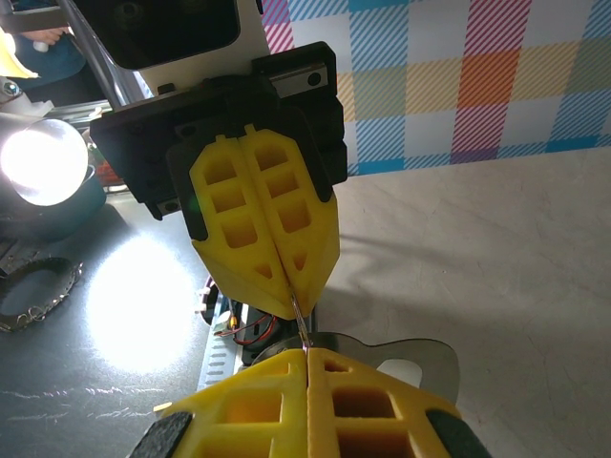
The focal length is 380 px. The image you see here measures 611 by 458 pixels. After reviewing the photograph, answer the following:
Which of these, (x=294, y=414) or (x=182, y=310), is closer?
(x=294, y=414)

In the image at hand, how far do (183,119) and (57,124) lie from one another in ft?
1.673

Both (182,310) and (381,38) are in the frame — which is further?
(381,38)

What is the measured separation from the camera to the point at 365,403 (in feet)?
0.238

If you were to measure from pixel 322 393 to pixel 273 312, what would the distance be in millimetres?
58

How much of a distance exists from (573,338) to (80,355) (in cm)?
57.3

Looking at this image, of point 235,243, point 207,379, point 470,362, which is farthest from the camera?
point 207,379

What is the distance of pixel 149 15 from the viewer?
111 millimetres

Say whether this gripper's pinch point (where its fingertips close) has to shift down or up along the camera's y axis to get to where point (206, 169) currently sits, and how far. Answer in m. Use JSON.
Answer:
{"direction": "up", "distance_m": 0.056}

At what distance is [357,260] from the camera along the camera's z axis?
521 mm

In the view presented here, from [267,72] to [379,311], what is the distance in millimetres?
358

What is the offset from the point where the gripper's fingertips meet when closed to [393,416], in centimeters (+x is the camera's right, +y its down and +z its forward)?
(1.4, -0.3, -2.8)

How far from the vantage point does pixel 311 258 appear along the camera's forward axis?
120 mm

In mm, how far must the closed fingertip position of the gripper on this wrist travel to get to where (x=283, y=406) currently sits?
27

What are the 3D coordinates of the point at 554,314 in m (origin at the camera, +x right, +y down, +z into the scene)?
(0.283, 0.094, 0.416)

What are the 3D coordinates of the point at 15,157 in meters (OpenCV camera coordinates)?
(-0.382, -0.097, 0.498)

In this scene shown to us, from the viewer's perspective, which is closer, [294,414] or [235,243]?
[294,414]

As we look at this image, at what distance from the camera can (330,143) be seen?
0.181m

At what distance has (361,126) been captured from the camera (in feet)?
2.207

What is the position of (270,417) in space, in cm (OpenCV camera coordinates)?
(-0.6, 3.7, 7.3)

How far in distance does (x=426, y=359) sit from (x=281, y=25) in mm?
563

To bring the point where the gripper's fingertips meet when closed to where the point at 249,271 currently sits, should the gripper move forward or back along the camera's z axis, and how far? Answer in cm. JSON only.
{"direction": "forward", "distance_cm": 2.5}

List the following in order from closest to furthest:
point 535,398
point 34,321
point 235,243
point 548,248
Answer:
point 235,243 < point 535,398 < point 548,248 < point 34,321

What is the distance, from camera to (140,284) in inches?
21.59

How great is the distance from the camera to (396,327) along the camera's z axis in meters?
0.434

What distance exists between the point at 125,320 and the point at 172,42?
0.465 m

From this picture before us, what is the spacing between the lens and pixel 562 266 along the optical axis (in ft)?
1.515
